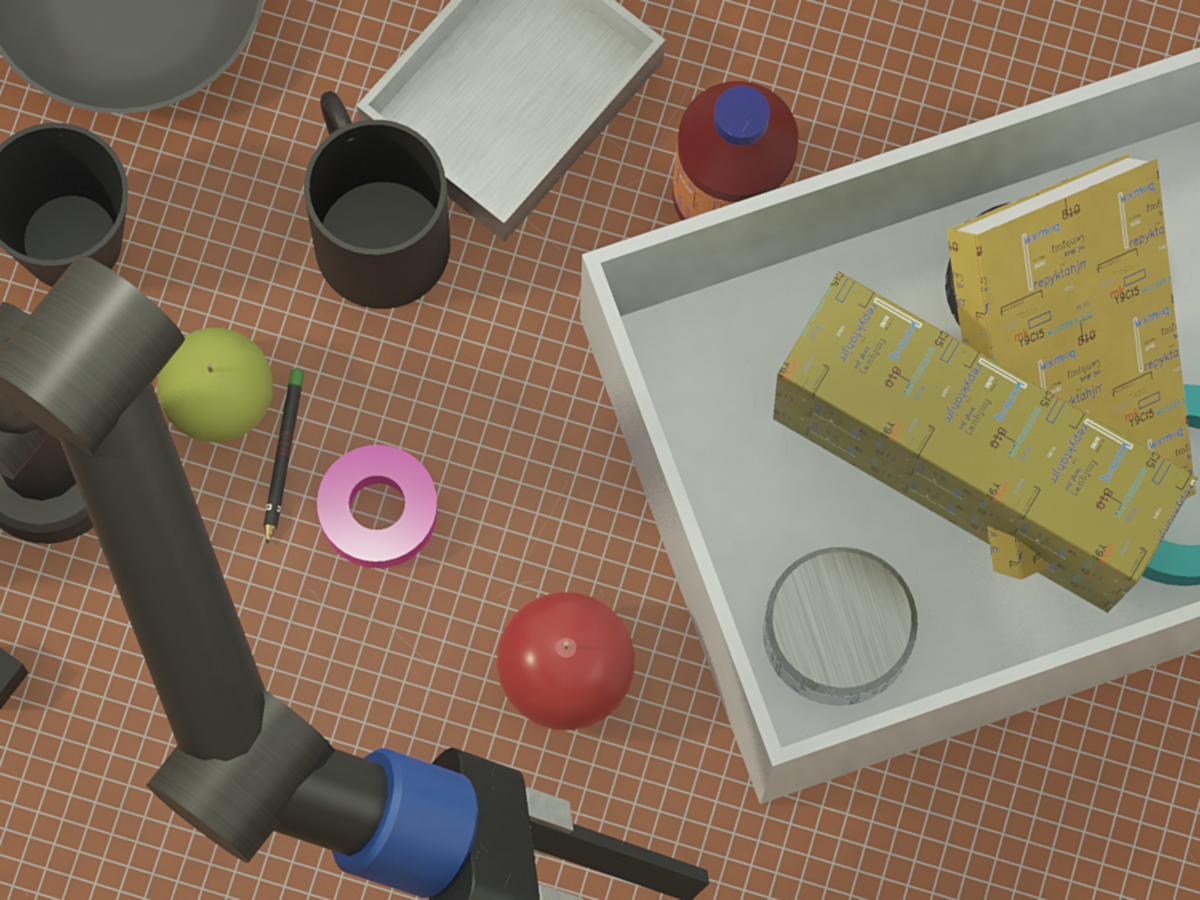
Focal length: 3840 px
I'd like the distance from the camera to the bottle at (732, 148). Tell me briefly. The depth at the bottle at (732, 148) is 2.11 m.
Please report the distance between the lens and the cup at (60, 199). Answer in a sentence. The cup at (60, 199) has a depth from the camera of 2.22 m.
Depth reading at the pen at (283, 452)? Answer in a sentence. The camera is separated from the pen at (283, 452) by 2.18 m.
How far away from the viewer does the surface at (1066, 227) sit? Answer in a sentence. In camera coordinates, the surface at (1066, 227) has a depth of 2.06 m.
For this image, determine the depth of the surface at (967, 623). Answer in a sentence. The distance from the camera to the surface at (967, 623) is 2.17 m.
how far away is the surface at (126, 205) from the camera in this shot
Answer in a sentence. From where the picture was taken, the surface at (126, 205) is about 2.13 m away.
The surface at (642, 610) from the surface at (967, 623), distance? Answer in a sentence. The straight-line distance between the surface at (642, 610) and the surface at (967, 623) is 0.18 m.
